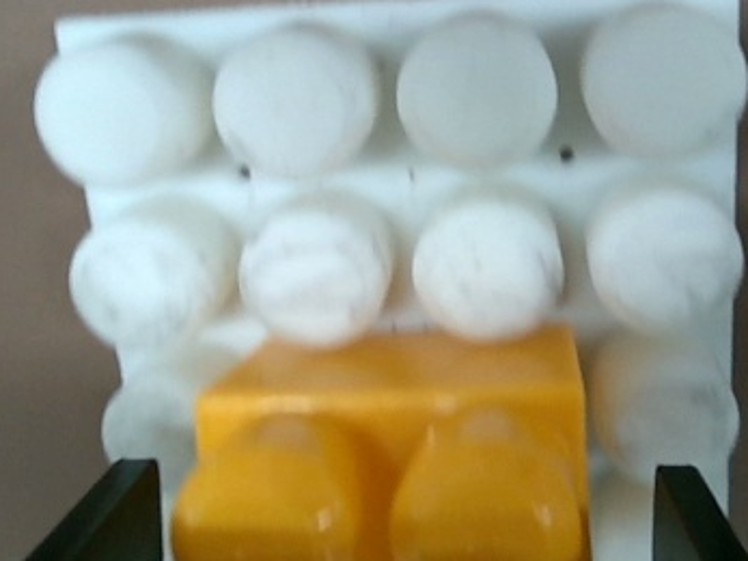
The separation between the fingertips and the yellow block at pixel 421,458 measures 4.2cm.
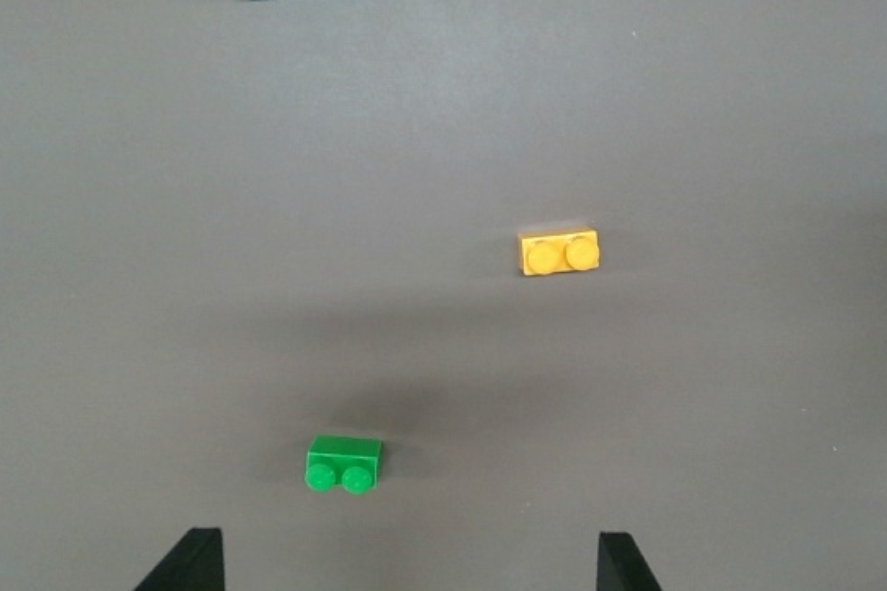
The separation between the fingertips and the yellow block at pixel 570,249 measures 38.6cm.
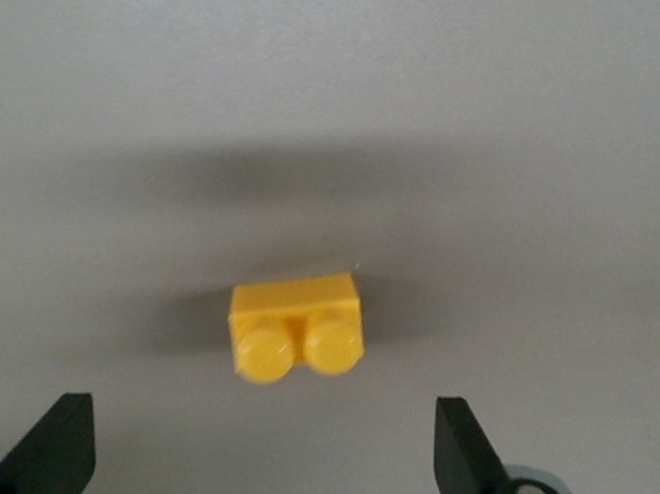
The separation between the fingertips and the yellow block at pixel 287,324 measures 11.4cm.
